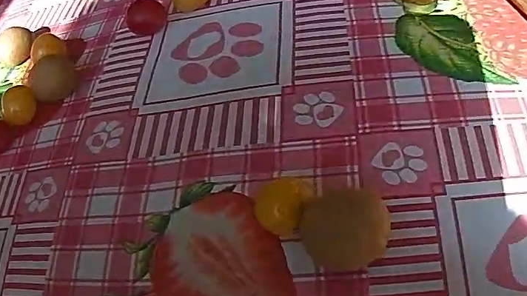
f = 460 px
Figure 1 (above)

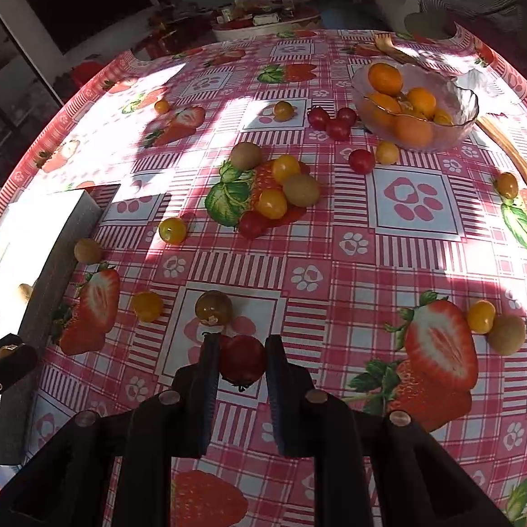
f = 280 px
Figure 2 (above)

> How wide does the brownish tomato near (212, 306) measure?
22 millimeters.
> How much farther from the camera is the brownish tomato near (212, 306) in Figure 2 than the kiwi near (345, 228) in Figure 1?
27 millimeters.
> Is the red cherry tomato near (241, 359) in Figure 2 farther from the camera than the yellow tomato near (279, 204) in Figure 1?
No.
